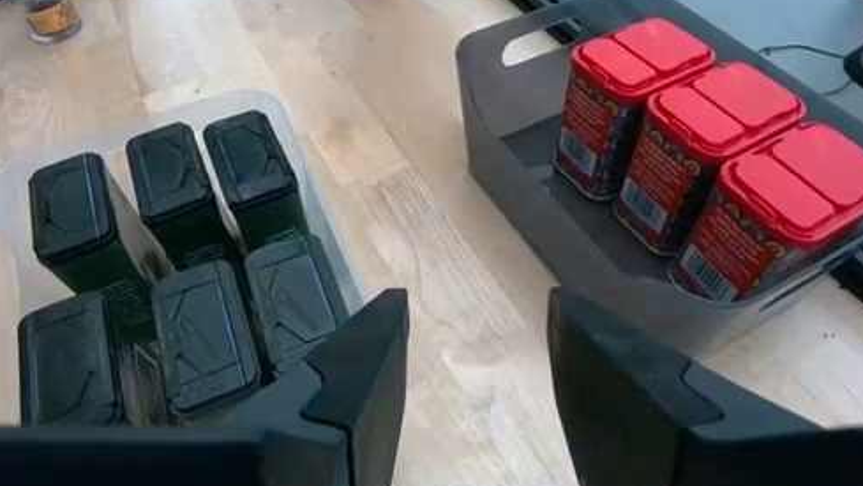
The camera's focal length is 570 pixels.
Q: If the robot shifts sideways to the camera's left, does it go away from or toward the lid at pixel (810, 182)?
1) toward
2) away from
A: 2
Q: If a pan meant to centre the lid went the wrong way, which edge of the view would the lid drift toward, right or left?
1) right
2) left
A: 1
